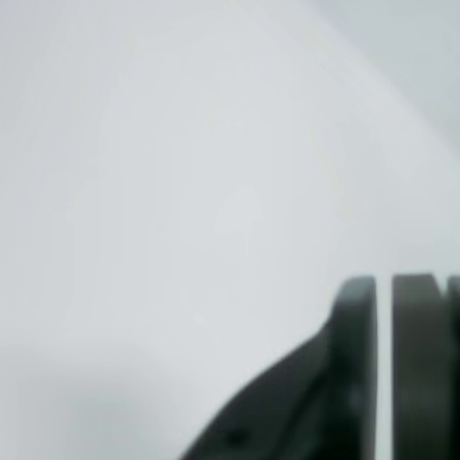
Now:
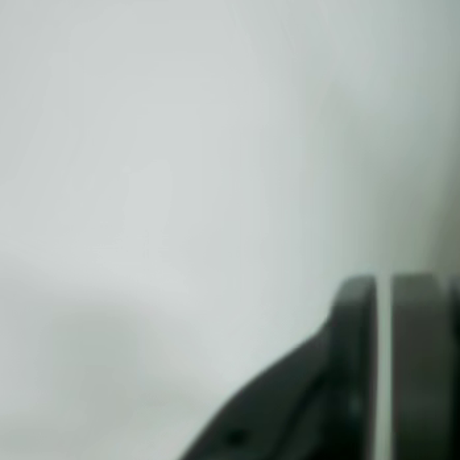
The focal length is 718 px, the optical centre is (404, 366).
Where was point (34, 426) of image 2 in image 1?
out of view
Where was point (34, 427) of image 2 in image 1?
out of view
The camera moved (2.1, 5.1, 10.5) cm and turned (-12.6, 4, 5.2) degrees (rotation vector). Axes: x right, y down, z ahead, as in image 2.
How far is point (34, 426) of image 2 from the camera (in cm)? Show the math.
Same point in image 1: out of view, so can't triangulate
Depth by eye: about 40.5 cm
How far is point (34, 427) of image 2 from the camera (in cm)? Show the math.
Same point in image 1: out of view, so can't triangulate
Depth by eye: about 40.5 cm
